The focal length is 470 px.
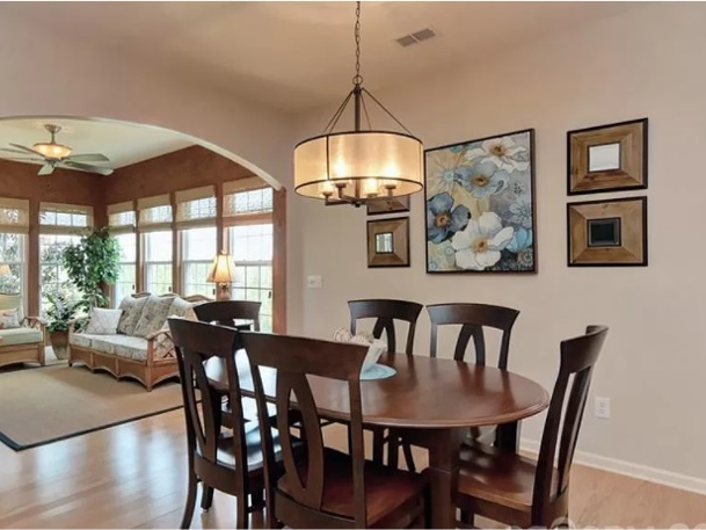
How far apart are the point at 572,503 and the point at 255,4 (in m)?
3.27

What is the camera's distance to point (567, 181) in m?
3.15

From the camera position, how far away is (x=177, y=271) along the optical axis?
6.74 metres

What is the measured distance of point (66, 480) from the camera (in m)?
2.75

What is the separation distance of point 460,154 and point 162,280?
523cm

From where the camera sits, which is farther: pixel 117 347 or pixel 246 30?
pixel 117 347

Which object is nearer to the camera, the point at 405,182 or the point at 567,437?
the point at 567,437

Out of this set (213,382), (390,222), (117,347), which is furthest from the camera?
(117,347)

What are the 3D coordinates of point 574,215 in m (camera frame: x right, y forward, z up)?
(1.43, 3.12, 0.32)

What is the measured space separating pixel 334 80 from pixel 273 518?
3239mm

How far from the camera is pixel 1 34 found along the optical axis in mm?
2771

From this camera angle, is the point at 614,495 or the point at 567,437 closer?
the point at 567,437

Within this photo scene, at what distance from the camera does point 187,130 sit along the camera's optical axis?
3.77m

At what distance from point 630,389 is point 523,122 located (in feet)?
6.12

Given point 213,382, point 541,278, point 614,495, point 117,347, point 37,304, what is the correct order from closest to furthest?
point 213,382, point 614,495, point 541,278, point 117,347, point 37,304

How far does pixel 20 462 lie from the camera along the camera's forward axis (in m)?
3.00

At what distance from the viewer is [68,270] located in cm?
728

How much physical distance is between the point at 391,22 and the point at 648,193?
187cm

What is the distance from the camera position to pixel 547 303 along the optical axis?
3.25 m

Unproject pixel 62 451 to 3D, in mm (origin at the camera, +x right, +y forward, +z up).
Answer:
(-2011, 3184, -1289)

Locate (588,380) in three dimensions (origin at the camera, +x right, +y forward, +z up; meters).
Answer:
(0.85, 1.74, -0.42)

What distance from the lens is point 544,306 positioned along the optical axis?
10.7ft

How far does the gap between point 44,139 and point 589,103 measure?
6.16m
